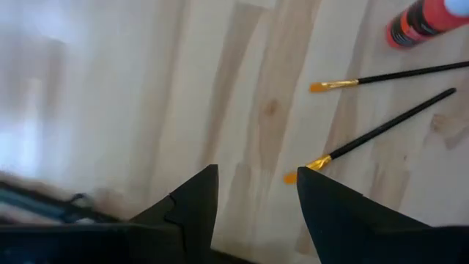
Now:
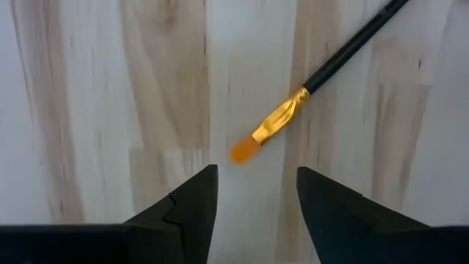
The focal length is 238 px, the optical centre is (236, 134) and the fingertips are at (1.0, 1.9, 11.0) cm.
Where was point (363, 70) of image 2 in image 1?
[366, 153]
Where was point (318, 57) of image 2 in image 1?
[341, 142]
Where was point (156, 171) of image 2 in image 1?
[246, 177]
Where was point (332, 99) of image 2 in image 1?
[344, 165]
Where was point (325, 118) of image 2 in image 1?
[338, 174]
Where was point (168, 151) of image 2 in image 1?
[254, 168]
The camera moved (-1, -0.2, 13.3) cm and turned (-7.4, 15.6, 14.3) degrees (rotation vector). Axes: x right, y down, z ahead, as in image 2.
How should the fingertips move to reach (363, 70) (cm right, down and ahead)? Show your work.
In image 1: (366, 153)
Lens distortion: small
Corrected for the turn = (366, 153) rotated by (7.4, -15.6, -14.3) degrees = (289, 100)
Parallax in x = 289 - 363 = -74 px
Pixels from centre = 289 - 236 = 53 px
Depth = (focal length × move right - pixels from centre × move ahead) / parallax = (238 × (-1) - 53 × 13.3) / (-74) = (-238 - 704.9) / (-74) = -942.9 / (-74) = 12.7 cm
Right of the camera = (x - centre x) × depth / focal length = (363 - 236) × 12.7 / 238 = 6.8 cm
Down from the camera = (y - centre y) × depth / focal length = (70 - 134) × 12.7 / 238 = -3.4 cm
From the fingertips = (right, down, depth) - fingertips = (6.8, -3.4, 12.7) - (1.0, 1.9, 11.0) = (5.8, -5.3, 1.7) cm
Is that point where the fingertips would close? no
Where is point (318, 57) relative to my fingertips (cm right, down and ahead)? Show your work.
In image 1: (341, 142)
Lens distortion: small
Corrected for the turn = (341, 142) rotated by (7.4, -15.6, -14.3) degrees = (267, 95)
Parallax in x = 267 - 318 = -51 px
Pixels from centre = 267 - 236 = 31 px
Depth = (focal length × move right - pixels from centre × move ahead) / parallax = (238 × (-1) - 31 × 13.3) / (-51) = (-238 - 412.3) / (-51) = -650.3 / (-51) = 12.8 cm
Right of the camera = (x - centre x) × depth / focal length = (318 - 236) × 12.8 / 238 = 4.4 cm
Down from the camera = (y - centre y) × depth / focal length = (57 - 134) × 12.8 / 238 = -4.1 cm
From the fingertips = (right, down, depth) - fingertips = (4.4, -4.1, 12.8) - (1.0, 1.9, 11.0) = (3.4, -6.0, 1.8) cm
Is that point where the fingertips would close? no
